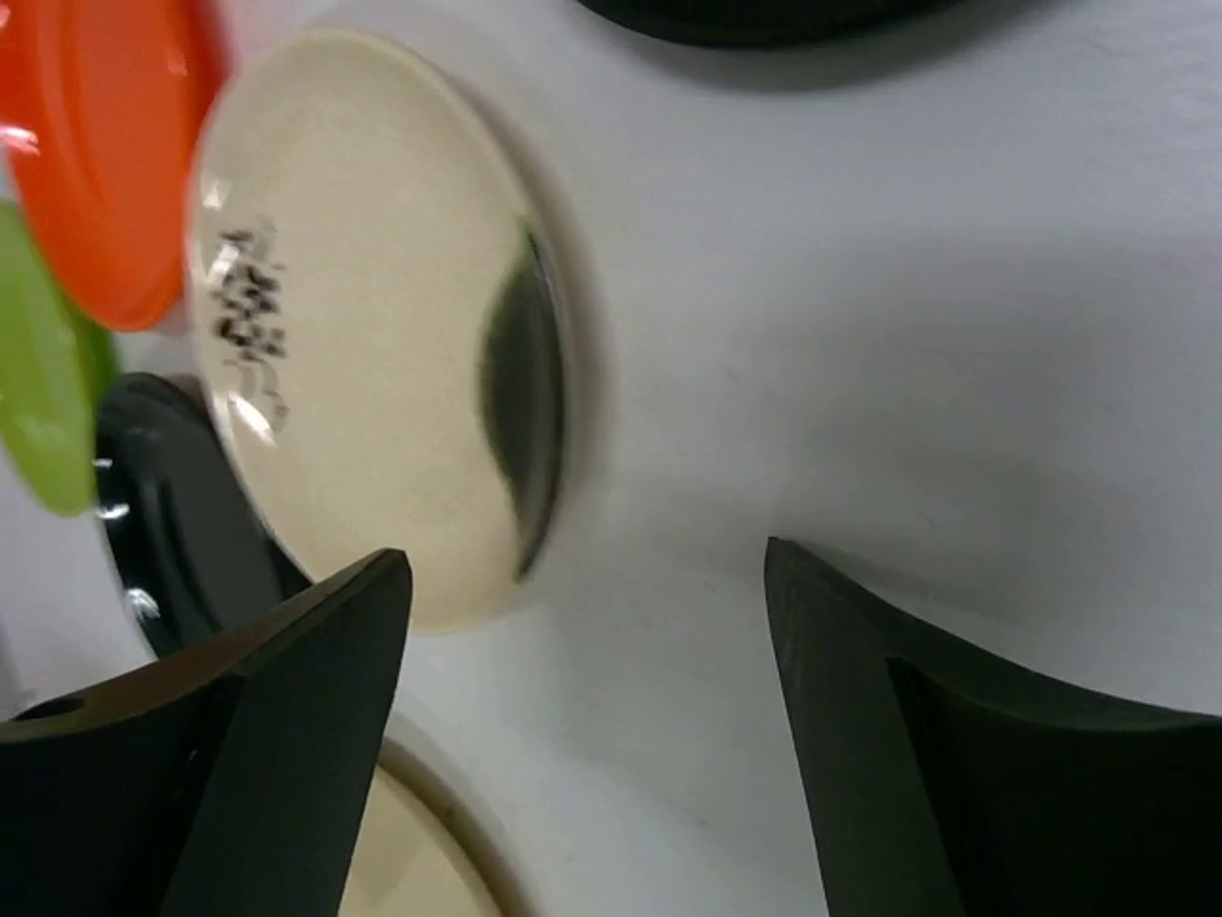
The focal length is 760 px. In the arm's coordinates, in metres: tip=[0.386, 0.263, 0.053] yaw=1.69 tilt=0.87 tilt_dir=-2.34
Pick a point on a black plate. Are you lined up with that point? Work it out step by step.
Black plate: pixel (201, 568)
Going straight down, the gripper lands at: (651, 532)
Gap right in the image ≈ -0.225 m
Gap up in the image ≈ -0.059 m
Image right, in the arm's axes = (cos(yaw), sin(yaw)) = (cos(1.69), sin(1.69)) = (-0.119, 0.993)
Image up, in the arm's axes = (-sin(yaw), cos(yaw)) = (-0.993, -0.119)
Move = gap right · image right + gap up · image up = -0.225 · (-0.119, 0.993) + (-0.059) · (-0.993, -0.119) = (0.085, -0.216) m
Target = tip + move = (0.386, 0.263) + (0.085, -0.216) = (0.471, 0.047) m
Length of the move = √(0.085² + (-0.216)²) = 0.232 m
Lined up (within 0.02 m)? 0.232 ≥ 0.02, so no
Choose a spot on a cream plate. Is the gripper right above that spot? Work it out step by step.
Cream plate: pixel (409, 868)
Going straight down, the gripper lands at: (651, 532)
Gap right in the image ≈ -0.109 m
Gap up in the image ≈ -0.149 m
Image right, in the arm's axes = (cos(yaw), sin(yaw)) = (cos(1.69), sin(1.69)) = (-0.119, 0.993)
Image up, in the arm's axes = (-sin(yaw), cos(yaw)) = (-0.993, -0.119)
Move = gap right · image right + gap up · image up = -0.109 · (-0.119, 0.993) + (-0.149) · (-0.993, -0.119) = (0.161, -0.091) m
Target = tip + move = (0.386, 0.263) + (0.161, -0.091) = (0.547, 0.172) m
Length of the move = √(0.161² + (-0.091)²) = 0.185 m
Lined up (within 0.02 m)? 0.185 ≥ 0.02, so no
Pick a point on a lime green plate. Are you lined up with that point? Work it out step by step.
Lime green plate: pixel (52, 447)
Going straight down, the gripper lands at: (651, 532)
Gap right in the image ≈ -0.359 m
Gap up in the image ≈ -0.022 m (measured parallel to the ground, though from here the point appears above the landing spot)
Image right, in the arm's axes = (cos(yaw), sin(yaw)) = (cos(1.69), sin(1.69)) = (-0.119, 0.993)
Image up, in the arm's axes = (-sin(yaw), cos(yaw)) = (-0.993, -0.119)
Move = gap right · image right + gap up · image up = -0.359 · (-0.119, 0.993) + (-0.022) · (-0.993, -0.119) = (0.065, -0.354) m
Target = tip + move = (0.386, 0.263) + (0.065, -0.354) = (0.451, -0.091) m
Length of the move = √(0.065² + (-0.354)²) = 0.360 m
Lined up (within 0.02 m)? 0.360 ≥ 0.02, so no
